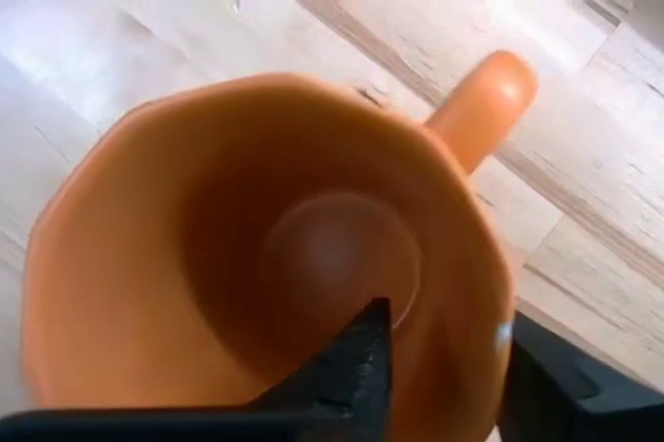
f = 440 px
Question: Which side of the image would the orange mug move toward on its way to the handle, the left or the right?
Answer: right

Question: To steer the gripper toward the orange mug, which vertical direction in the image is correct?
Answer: up

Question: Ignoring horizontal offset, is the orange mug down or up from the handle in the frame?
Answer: down

